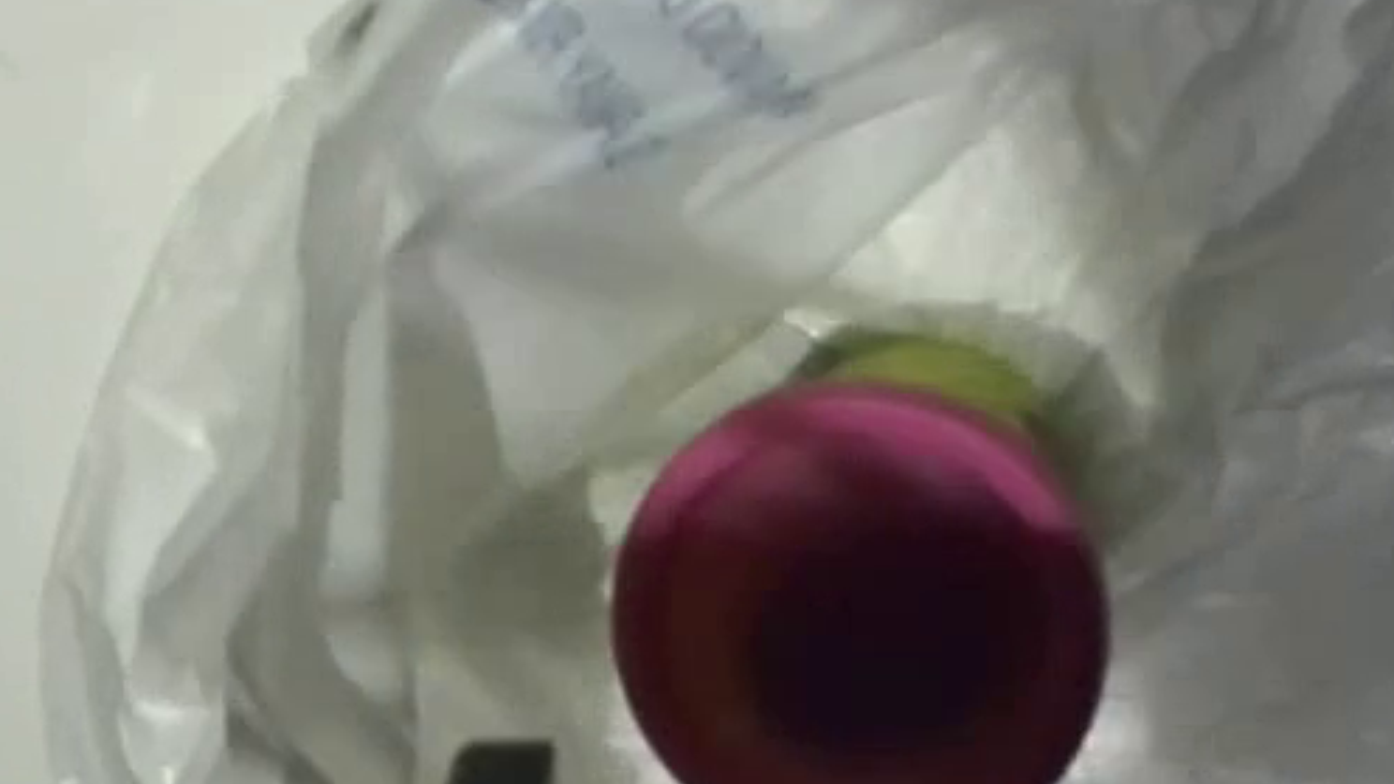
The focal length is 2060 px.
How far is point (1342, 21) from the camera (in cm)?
21.6
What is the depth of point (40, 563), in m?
0.277
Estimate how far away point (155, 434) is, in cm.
23.7
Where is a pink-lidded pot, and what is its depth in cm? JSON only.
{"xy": [855, 622], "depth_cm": 20.8}
